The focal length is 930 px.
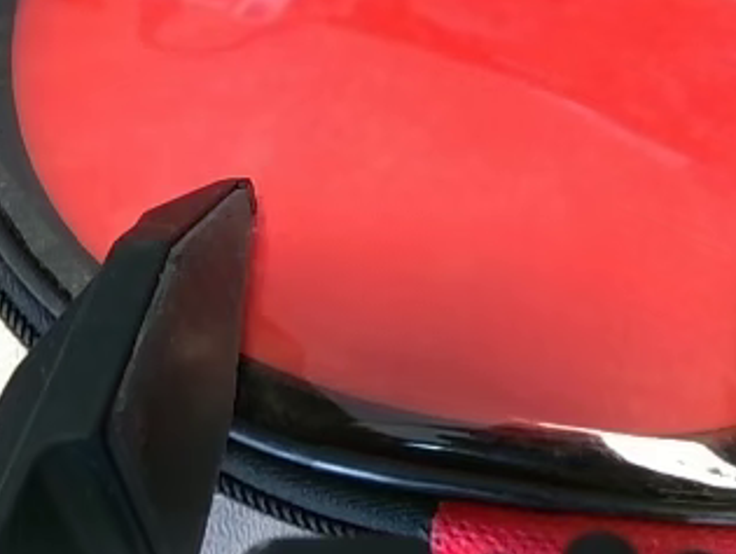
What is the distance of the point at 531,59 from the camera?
15.0 cm

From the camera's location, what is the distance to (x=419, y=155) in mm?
144

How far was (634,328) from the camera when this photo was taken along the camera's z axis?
0.124 m

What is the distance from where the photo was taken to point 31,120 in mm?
154

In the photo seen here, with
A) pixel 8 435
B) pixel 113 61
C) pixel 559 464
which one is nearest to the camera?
pixel 8 435

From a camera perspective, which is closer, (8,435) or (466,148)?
(8,435)

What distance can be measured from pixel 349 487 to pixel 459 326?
0.087 ft

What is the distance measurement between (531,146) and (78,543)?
0.087 metres

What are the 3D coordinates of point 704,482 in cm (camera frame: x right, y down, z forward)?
(4.0, 2.5, 11.0)

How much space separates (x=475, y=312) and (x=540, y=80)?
0.043m

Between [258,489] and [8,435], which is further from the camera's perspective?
[258,489]

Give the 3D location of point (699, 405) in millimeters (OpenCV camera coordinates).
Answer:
(42, 16, 117)

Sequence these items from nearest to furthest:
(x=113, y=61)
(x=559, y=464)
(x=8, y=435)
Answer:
1. (x=8, y=435)
2. (x=559, y=464)
3. (x=113, y=61)

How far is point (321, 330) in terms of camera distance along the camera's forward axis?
0.426ft

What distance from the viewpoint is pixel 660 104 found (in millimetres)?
142

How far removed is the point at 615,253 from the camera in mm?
131

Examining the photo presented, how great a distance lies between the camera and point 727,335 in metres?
0.121

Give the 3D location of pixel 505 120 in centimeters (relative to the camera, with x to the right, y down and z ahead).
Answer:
(2.2, -2.5, 14.4)

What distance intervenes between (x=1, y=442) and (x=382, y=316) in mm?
59

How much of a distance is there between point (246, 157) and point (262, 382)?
0.040 m

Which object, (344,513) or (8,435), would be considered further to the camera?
(344,513)

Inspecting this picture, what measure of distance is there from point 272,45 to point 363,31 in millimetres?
16

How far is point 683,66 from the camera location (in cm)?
14.5
